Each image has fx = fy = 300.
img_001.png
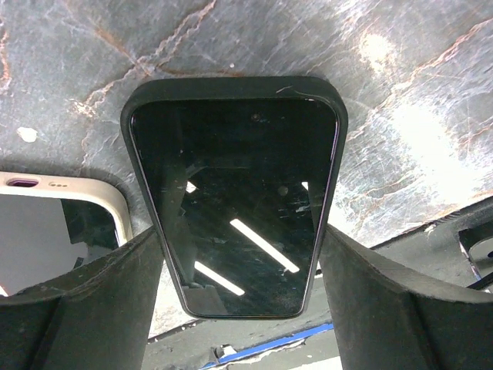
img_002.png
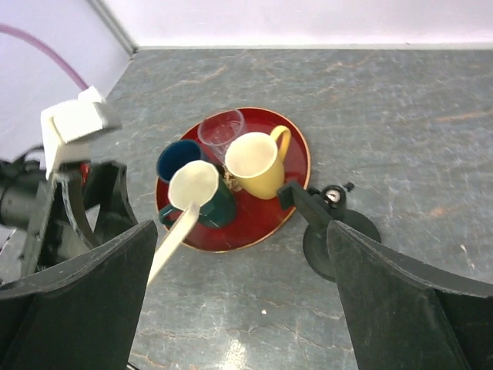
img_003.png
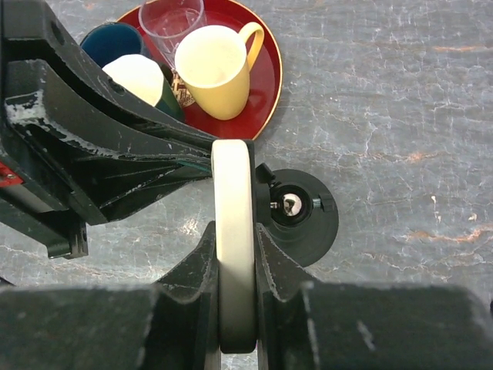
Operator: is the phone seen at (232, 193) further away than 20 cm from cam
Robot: Nope
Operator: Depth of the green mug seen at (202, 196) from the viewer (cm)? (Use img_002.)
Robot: 43.3 cm
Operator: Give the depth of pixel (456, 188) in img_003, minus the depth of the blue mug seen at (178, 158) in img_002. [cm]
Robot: -18.1 cm
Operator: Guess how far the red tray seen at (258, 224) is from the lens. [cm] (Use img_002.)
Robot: 50.9 cm
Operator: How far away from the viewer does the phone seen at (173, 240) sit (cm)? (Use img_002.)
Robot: 26.3 cm
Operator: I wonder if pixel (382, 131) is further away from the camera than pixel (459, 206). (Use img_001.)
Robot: Nope
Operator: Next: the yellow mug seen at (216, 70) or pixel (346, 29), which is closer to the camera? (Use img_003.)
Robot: The yellow mug seen at (216, 70)
